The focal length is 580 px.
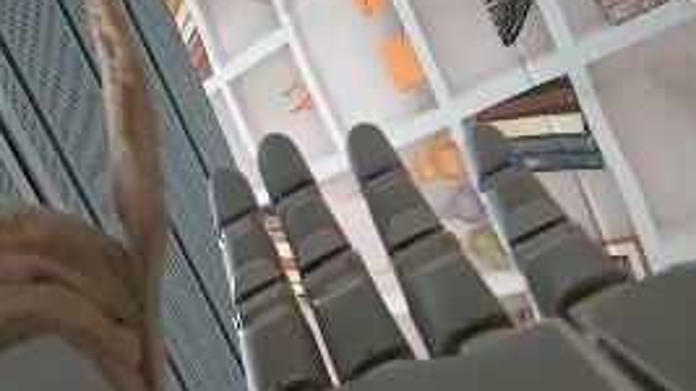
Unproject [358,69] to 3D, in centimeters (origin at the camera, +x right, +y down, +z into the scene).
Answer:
(0.9, -14.3, 73.3)

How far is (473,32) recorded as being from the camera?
647 millimetres

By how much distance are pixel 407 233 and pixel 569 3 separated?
533mm

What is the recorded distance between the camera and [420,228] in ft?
0.434

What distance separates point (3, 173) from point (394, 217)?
138.8 centimetres

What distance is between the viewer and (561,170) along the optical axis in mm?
650

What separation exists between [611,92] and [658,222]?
0.432ft

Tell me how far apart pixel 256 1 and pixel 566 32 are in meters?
0.388

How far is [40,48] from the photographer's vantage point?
1.390 m

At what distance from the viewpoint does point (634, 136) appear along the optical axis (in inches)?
23.70

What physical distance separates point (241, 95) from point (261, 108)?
3.9 cm

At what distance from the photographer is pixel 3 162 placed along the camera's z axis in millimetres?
1273

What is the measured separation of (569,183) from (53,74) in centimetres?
126.0

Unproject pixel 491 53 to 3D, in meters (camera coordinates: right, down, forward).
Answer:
(0.150, -0.139, 0.645)

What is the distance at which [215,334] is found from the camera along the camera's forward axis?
1.636 metres

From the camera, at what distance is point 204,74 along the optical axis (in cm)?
86.8

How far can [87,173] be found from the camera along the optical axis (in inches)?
56.15

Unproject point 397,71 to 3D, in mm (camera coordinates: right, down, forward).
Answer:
(55, -135, 708)
